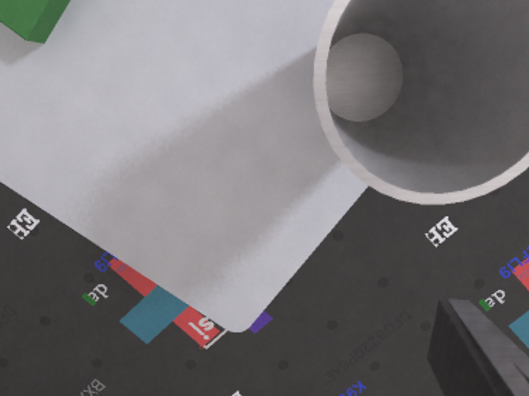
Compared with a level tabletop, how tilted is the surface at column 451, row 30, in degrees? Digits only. 85
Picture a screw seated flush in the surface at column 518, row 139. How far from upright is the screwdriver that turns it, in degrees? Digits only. 84
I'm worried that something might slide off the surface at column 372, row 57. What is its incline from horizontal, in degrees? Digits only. 0
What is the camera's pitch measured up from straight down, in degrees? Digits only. 15
